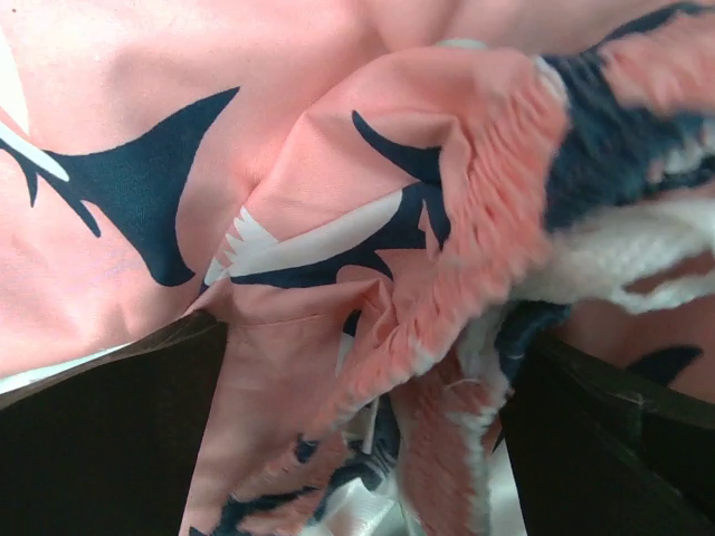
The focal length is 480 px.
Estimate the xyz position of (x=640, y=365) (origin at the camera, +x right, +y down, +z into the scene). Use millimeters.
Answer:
(63, 22, 106)

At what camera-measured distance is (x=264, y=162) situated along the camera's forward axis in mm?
116

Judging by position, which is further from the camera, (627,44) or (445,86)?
(445,86)

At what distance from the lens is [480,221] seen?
8.4 cm

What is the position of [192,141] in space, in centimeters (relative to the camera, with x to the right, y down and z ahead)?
(-3.8, -2.9, 11.0)

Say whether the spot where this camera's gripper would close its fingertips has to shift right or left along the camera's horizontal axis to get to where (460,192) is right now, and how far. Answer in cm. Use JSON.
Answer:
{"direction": "right", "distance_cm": 2.1}

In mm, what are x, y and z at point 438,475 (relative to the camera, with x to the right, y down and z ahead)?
(20, 50, 116)

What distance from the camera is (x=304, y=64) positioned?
109mm

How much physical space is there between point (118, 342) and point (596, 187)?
11.2 cm

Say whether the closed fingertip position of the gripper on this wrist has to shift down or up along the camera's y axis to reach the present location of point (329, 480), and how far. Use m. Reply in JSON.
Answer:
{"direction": "down", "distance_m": 0.039}

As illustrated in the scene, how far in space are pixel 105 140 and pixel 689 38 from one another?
0.113m

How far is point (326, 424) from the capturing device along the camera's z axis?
0.370 feet

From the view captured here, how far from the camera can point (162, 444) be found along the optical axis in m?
0.101

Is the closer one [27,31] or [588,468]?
[588,468]

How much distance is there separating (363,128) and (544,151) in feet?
0.149

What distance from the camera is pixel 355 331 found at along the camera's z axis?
12.2 centimetres

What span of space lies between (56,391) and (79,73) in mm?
66

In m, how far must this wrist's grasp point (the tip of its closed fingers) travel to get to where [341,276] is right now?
0.032

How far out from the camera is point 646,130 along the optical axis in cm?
7.1

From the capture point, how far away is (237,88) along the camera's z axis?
0.108m

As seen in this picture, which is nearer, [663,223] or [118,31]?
[663,223]

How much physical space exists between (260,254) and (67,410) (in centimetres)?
5.7

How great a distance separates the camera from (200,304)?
4.77 inches

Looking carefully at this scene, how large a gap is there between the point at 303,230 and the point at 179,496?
0.068 m

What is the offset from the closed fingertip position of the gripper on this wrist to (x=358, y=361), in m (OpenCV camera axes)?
(0.002, 0.004, -0.037)
